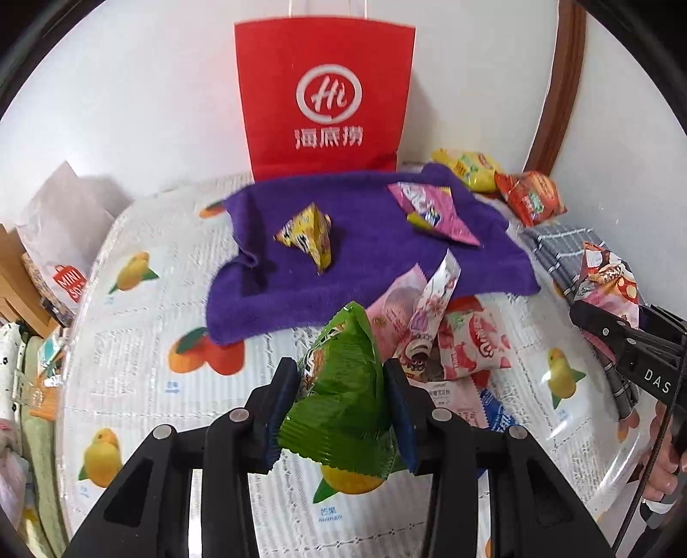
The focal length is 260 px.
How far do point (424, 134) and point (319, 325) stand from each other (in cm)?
45.9

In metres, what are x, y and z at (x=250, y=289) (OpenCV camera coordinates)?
(-0.080, -0.009, 0.229)

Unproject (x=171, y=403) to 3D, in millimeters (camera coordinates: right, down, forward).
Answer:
(-150, 94, 189)

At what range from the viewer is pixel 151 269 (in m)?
0.279

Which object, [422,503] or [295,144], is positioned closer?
[422,503]

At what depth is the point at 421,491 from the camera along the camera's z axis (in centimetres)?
15.7

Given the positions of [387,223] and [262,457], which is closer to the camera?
[262,457]

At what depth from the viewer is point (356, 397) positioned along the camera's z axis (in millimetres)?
86

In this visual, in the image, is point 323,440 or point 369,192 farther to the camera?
point 369,192

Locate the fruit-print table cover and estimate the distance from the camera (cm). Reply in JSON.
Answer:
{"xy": [142, 378], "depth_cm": 19.8}

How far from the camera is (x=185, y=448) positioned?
0.201ft

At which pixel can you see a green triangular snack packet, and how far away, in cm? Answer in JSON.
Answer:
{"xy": [343, 399], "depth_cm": 8.4}

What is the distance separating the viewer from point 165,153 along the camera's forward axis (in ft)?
1.152

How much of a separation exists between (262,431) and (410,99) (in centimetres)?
54.2

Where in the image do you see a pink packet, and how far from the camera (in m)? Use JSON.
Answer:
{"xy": [434, 206], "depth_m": 0.290}

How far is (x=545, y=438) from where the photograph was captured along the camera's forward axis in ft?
0.564

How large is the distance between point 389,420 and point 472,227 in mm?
334

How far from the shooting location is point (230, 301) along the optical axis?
0.215 metres

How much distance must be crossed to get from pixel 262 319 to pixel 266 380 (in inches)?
2.10

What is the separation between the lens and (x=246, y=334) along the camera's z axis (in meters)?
0.228

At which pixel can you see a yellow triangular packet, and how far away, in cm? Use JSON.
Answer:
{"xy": [307, 236], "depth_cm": 25.2}
